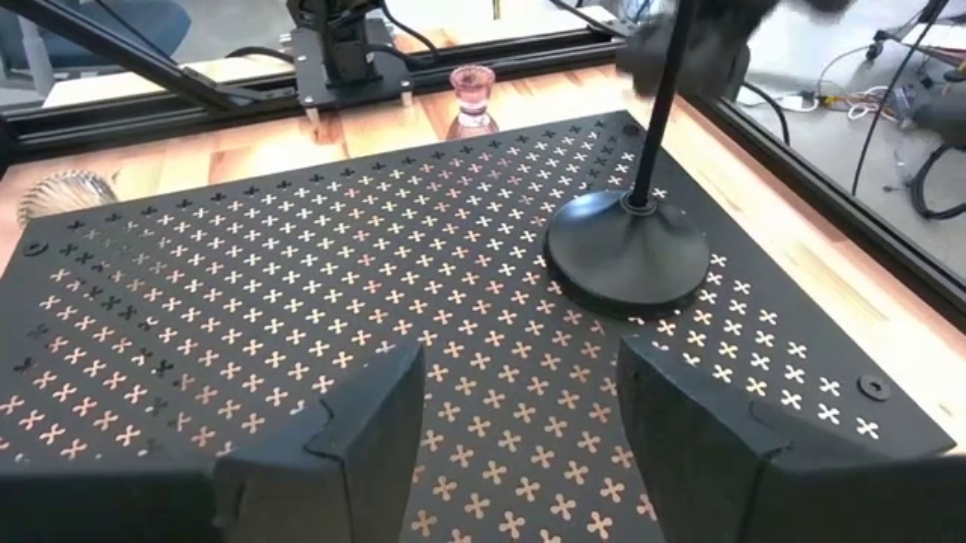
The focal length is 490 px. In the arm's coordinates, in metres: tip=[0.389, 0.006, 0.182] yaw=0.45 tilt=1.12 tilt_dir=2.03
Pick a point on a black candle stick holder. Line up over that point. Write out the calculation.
Black candle stick holder: at (625, 246)
Going straight down, the gripper lands at: (517, 466)
Error right in the image ≈ 0.046 m
Error up in the image ≈ 0.078 m
Image right, in the arm's axes = (cos(yaw), sin(yaw)) = (cos(0.45), sin(0.45)) = (0.900, 0.435)
Image up, in the arm's axes = (-sin(yaw), cos(yaw)) = (-0.435, 0.900)
Move = error right × image right + error up × image up = 0.046 × (0.900, 0.435) + 0.078 × (-0.435, 0.900) = (0.007, 0.090) m
New position = tip + move = (0.389, 0.006) + (0.007, 0.090) = (0.396, 0.096) m
Distance to move = √(0.007² + 0.090²) = 0.090 m
Lined up before the move (within 0.02 m)? 0.090 ≥ 0.02, so no
